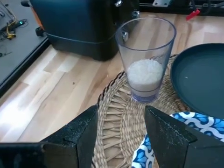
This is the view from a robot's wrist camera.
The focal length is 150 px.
fingertip-to-teal plate @ (218, 79) lateral offset	215 millimetres to the right
